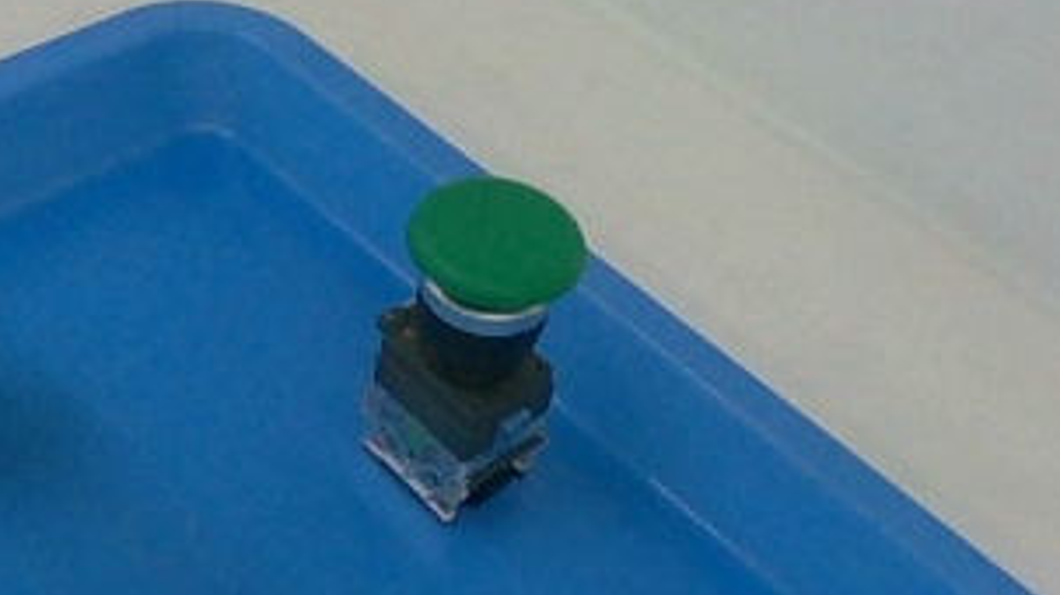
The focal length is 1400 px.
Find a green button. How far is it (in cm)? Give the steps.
Pixel: (498, 246)
Edge pixels: (411, 245), (585, 245)
Size in the image = 585 - 411 = 174 px
Actual size ≈ 3.7 cm
Distance = focal length × actual size / size in the image = 1400 × 3.7 / 174 = 29.8 cm
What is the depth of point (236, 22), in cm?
40.3
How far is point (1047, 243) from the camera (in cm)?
44.3
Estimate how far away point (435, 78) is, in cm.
45.8
